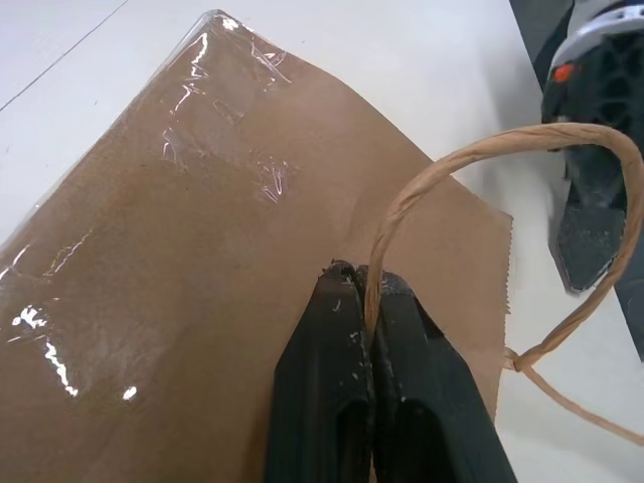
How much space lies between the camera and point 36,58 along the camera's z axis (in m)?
0.314

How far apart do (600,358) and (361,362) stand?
164mm

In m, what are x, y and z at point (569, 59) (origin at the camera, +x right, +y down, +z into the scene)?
(0.097, -0.072, 0.154)

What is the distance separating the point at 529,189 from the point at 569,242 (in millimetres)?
47

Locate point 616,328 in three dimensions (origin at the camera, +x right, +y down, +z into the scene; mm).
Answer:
(136, 40, 182)

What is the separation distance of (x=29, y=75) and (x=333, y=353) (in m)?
0.359

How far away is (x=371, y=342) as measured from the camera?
68 millimetres

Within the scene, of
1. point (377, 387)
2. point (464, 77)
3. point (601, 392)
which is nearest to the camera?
point (377, 387)

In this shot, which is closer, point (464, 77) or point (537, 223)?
point (537, 223)

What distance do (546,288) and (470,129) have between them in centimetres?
13.1

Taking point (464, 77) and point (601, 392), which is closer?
point (601, 392)

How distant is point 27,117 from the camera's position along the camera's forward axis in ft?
0.874

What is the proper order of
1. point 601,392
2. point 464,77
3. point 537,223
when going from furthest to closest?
point 464,77 > point 537,223 > point 601,392

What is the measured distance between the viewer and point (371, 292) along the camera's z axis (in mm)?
76

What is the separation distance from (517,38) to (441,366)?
0.394 m

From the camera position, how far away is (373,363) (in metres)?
0.066

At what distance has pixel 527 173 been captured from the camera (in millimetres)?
237

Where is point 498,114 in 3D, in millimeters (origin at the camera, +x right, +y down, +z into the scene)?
(127, -94, 286)

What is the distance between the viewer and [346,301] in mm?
74

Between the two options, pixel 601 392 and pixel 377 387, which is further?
pixel 601 392

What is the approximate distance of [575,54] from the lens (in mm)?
151

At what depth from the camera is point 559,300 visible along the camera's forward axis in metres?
0.182

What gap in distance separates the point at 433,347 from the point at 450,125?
23.8 centimetres
